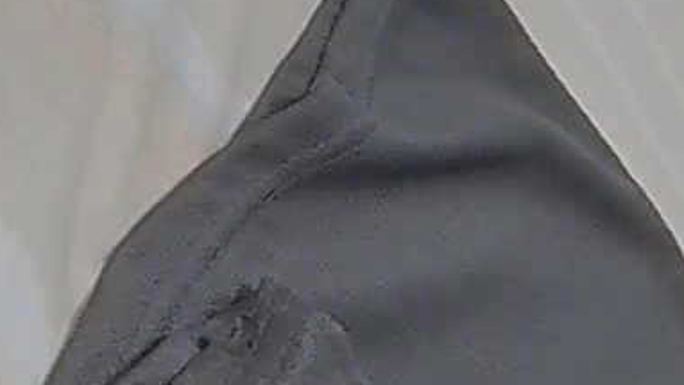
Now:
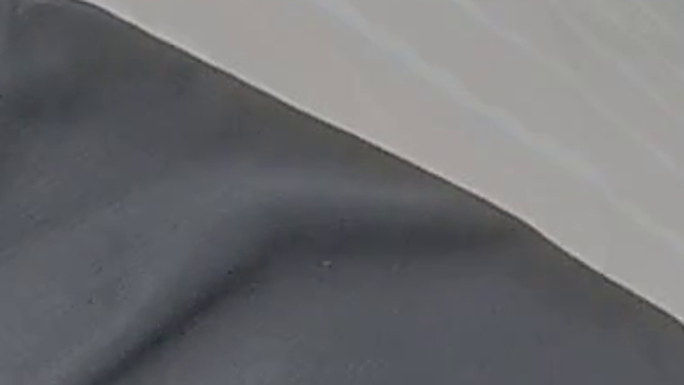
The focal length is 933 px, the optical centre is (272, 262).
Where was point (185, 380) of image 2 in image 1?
[471, 197]
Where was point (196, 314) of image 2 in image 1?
[485, 165]
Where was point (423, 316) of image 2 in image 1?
[600, 252]
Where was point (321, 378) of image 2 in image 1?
[537, 246]
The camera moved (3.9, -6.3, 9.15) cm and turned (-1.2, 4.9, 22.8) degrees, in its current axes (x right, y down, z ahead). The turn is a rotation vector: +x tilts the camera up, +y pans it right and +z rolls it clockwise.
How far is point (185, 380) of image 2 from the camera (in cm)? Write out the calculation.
Match in image 1: (471, 197)
Lens distortion: small
Corrected for the turn = (471, 197) rotated by (1.2, -4.9, -22.8) degrees = (347, 123)
Disparity in y = 123 − 380 = -257 px
Pixels from centre = 123 − 262 = -139 px
Depth = (focal length × move down − pixels from centre × move ahead) ÷ disparity = (933 × (-6.3) − (-139) × 9.15) ÷ (-257) = (-5877.9 − (-1271.85)) ÷ (-257) = -4606.05 ÷ (-257) = 17.9 cm
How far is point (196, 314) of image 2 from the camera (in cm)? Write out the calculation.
Match in image 1: (485, 165)
Lens distortion: small
Corrected for the turn = (485, 165) rotated by (1.2, -4.9, -22.8) degrees = (348, 88)
Disparity in y = 88 − 314 = -226 px
Pixels from centre = 88 − 262 = -174 px
Depth = (focal length × move down − pixels from centre × move ahead) ÷ disparity = (933 × (-6.3) − (-174) × 9.15) ÷ (-226) = (-5877.9 − (-1592.1)) ÷ (-226) = -4285.8 ÷ (-226) = 19.0 cm
